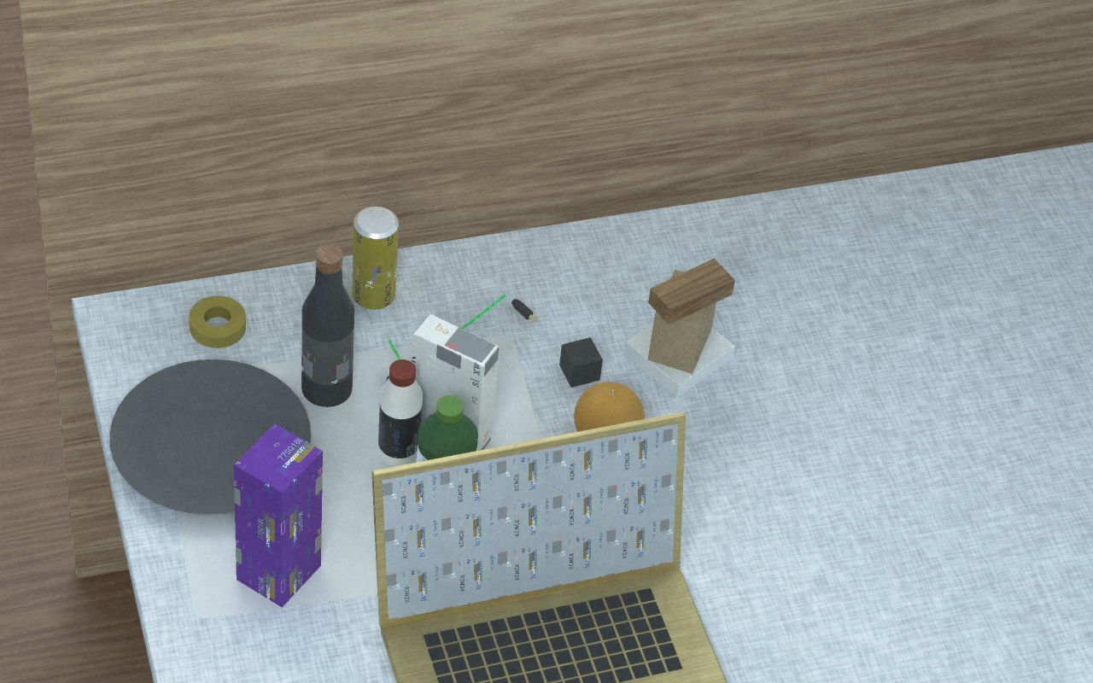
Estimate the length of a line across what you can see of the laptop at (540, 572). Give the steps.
Physical size ≈ 34.8 cm
Opposite edges: (377, 598), (679, 551)
Apparent size = sqrt((679 - 377)^2 + (598 - 551)^2) = 306 px
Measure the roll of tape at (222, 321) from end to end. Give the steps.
Physical size ≈ 6.6 cm
Opposite edges: (189, 321), (245, 321)
Apparent size = 245 - 189 = 56 px
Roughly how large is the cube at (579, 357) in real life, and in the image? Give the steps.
Physical size ≈ 5.2 cm
Opposite edges: (575, 341), (586, 383)
Apparent size = sqrt((586 - 575)^2 + (383 - 341)^2) = 43 px
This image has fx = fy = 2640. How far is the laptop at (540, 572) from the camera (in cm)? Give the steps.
Distance from the camera = focal length * physical size / apparent size = 2640 * 34.8 / 306 = 300.2 cm
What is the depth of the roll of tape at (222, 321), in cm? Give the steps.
Distance from the camera = focal length * physical size / apparent size = 2640 * 6.6 / 56 = 311.1 cm
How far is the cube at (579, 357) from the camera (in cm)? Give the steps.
Distance from the camera = focal length * physical size / apparent size = 2640 * 5.2 / 43 = 319.3 cm
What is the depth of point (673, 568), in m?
2.967
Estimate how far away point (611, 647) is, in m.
2.888
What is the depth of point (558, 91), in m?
3.453
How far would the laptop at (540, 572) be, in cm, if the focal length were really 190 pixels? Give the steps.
Distance from the camera = focal length * physical size / apparent size = 190 * 34.8 / 306 = 21.6 cm
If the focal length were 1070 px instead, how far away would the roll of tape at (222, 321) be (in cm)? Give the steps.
Distance from the camera = focal length * physical size / apparent size = 1070 * 6.6 / 56 = 126.1 cm
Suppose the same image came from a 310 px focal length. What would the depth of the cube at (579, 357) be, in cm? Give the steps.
Distance from the camera = focal length * physical size / apparent size = 310 * 5.2 / 43 = 37.5 cm
